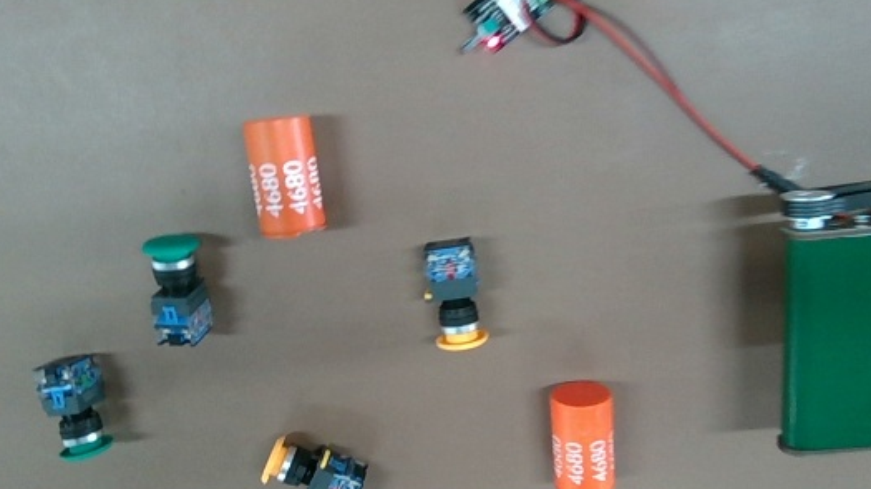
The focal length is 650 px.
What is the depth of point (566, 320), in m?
0.493
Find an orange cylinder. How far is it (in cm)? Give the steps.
Location: (281, 148)
Endpoints: (275, 118), (294, 236)
Apparent size = √((294 - 275)² + (236 - 118)²) = 120 px
True size ≈ 7.9 cm
Distance from the camera = focal length × true size / apparent size = 650 × 7.9 / 120 = 42.8 cm
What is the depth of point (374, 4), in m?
0.434
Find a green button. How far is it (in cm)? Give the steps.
Location: (178, 247)
Endpoints: (143, 248), (196, 248)
Apparent size = 196 - 143 = 53 px
True size ≈ 3.7 cm
Distance from the camera = focal length × true size / apparent size = 650 × 3.7 / 53 = 45.4 cm
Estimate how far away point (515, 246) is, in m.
0.478
